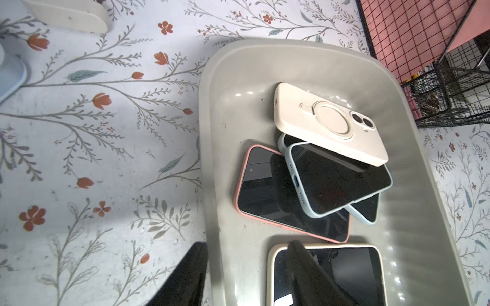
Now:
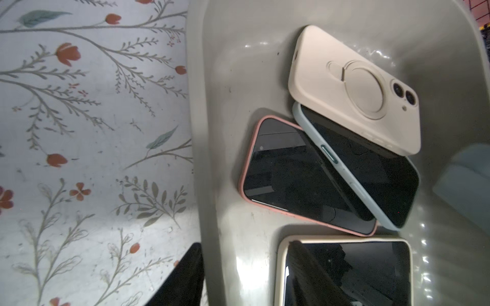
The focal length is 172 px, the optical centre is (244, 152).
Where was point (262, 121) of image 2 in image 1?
[251, 149]
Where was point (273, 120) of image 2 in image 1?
[259, 148]
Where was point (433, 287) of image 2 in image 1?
[404, 290]
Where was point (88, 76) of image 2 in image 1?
[116, 117]
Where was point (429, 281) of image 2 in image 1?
[399, 283]
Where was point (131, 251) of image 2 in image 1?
[141, 261]
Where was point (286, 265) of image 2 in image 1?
[275, 270]
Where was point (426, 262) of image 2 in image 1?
[395, 265]
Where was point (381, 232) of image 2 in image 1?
[353, 240]
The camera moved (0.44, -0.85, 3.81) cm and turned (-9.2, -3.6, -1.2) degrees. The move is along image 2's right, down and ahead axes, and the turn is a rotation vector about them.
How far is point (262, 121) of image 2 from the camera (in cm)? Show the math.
Same point in image 1: (251, 149)
Lens distortion: small
Corrected for the turn = (251, 149) rotated by (9.2, 3.6, 1.2) degrees = (262, 121)
Shift in x = 262 - 262 = 0 px, too small to triangulate
Estimated depth: about 14.6 cm
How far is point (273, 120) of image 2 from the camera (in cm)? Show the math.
Same point in image 1: (259, 148)
Lens distortion: small
Corrected for the turn = (259, 148) rotated by (9.2, 3.6, 1.2) degrees = (271, 120)
Shift in x = 271 - 273 = -2 px, too small to triangulate
Estimated depth: about 14.8 cm
